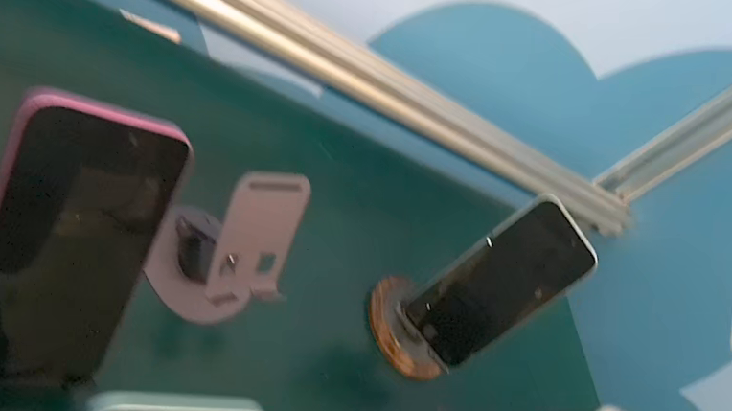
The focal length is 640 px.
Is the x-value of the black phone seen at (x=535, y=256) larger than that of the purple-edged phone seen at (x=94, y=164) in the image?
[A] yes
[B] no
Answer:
A
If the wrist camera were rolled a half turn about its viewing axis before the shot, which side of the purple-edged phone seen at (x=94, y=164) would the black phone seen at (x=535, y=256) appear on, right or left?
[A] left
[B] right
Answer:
A
